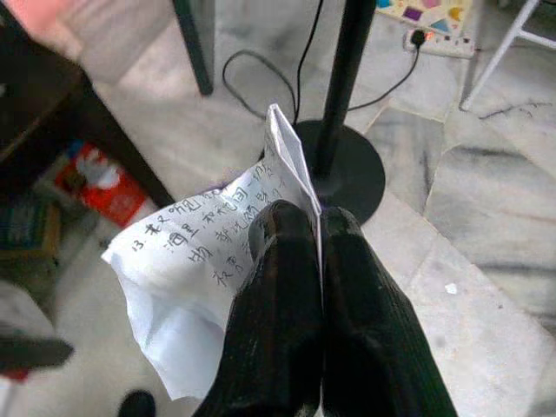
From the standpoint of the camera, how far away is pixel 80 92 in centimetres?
41.4

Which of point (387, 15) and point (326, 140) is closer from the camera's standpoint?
point (326, 140)

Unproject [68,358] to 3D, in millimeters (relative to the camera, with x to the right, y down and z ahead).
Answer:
(-406, 297, 685)

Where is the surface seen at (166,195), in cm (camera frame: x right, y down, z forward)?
(-22.3, -2.1, 70.9)

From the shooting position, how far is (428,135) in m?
0.86

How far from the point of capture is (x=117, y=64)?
3.056 feet

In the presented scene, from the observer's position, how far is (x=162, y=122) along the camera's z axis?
87.9cm

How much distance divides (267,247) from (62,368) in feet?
2.62

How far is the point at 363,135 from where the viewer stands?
861mm

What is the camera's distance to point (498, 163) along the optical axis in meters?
0.84

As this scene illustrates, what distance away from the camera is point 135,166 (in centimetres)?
58.5

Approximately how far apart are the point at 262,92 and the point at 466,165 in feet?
1.74

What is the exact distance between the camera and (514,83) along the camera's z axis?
2.974 feet

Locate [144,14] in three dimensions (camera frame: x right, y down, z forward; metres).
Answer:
(-0.370, -0.534, 0.984)

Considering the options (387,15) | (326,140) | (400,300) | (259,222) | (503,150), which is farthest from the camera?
(387,15)

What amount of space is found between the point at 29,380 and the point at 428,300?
0.80 meters

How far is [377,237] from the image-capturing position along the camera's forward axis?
2.559ft

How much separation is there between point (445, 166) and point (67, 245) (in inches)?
34.96

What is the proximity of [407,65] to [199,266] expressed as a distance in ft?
3.22

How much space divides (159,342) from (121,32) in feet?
3.54

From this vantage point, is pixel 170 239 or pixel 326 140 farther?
pixel 326 140

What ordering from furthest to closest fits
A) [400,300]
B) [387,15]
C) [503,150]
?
[387,15]
[503,150]
[400,300]

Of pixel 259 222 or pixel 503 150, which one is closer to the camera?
pixel 259 222
